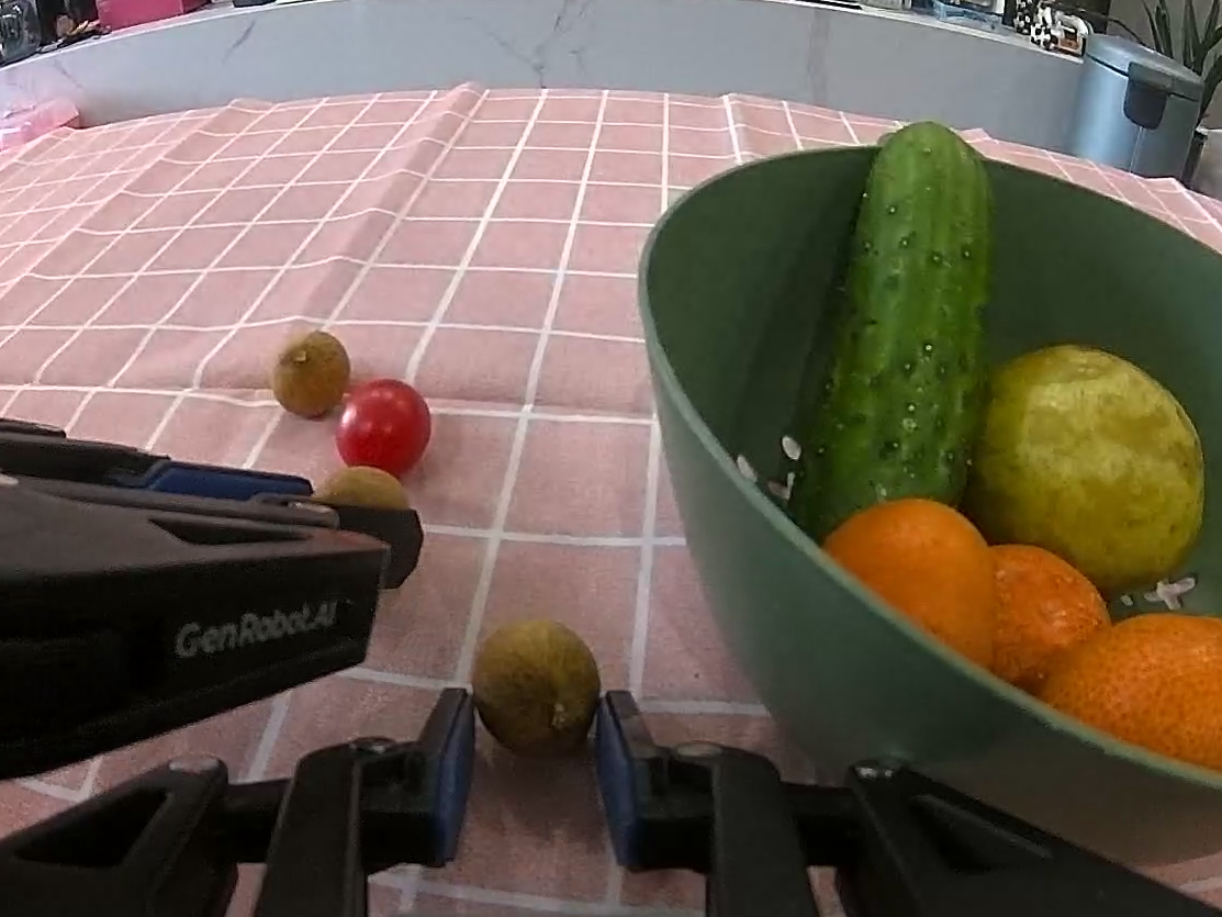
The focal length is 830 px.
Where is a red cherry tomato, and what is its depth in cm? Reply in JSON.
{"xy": [383, 426], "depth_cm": 21.3}
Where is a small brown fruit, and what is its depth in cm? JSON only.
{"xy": [310, 377], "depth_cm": 23.5}
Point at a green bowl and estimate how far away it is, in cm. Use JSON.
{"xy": [755, 253], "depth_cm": 18.8}
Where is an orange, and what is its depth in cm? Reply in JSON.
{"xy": [920, 555], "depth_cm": 11.8}
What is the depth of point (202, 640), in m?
0.086
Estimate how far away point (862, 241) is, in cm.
17.9
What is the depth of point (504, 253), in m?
0.317
